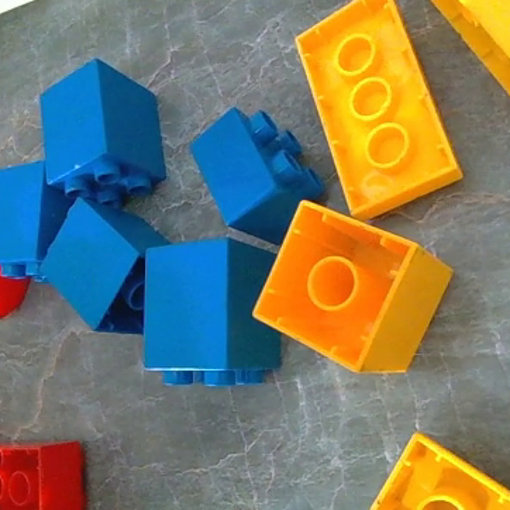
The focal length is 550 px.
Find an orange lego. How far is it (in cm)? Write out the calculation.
Location: (393, 155)
Edge pixels: (323, 121), (424, 81)
Size in the image = sqrt((424 - 323)^2 + (121 - 81)^2) = 109 px
Physical size ≈ 3.1 cm
Depth = focal length * physical size / size in the image = 550 * 3.1 / 109 = 15.6 cm
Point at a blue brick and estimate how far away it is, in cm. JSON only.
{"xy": [255, 179], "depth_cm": 15.6}
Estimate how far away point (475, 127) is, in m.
0.16
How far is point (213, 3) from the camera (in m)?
0.21
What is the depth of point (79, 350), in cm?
23.1
